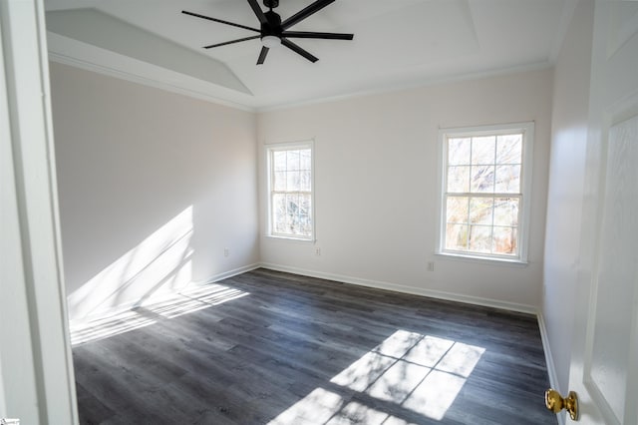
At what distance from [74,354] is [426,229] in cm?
398

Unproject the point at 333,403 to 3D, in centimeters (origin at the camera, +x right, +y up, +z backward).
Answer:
(10, -131, -214)

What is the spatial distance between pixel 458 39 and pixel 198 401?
386 cm

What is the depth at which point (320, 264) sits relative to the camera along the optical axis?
16.7 ft

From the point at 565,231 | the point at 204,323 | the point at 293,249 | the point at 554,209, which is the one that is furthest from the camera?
the point at 293,249

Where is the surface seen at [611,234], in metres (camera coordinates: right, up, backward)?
(0.61, -0.05, -0.65)

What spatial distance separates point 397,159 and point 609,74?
11.9 ft

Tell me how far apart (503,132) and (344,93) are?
2.16 metres

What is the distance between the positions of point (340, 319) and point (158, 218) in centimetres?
265

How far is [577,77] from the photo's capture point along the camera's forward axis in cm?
202

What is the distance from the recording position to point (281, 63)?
12.7 feet

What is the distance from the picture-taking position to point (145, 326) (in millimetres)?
3344

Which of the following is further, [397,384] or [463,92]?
[463,92]

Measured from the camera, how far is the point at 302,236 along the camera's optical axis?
17.5 feet

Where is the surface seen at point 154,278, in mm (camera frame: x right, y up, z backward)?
(-2146, -862, -4055)

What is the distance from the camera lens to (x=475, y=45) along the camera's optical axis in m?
3.10

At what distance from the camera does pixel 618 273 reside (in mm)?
614

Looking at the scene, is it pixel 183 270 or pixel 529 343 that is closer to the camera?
pixel 529 343

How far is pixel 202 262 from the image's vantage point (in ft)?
15.4

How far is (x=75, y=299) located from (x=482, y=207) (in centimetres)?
478

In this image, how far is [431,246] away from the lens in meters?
4.11

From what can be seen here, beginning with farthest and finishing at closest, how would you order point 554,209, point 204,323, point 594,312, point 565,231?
point 204,323, point 554,209, point 565,231, point 594,312

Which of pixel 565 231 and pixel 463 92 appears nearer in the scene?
pixel 565 231
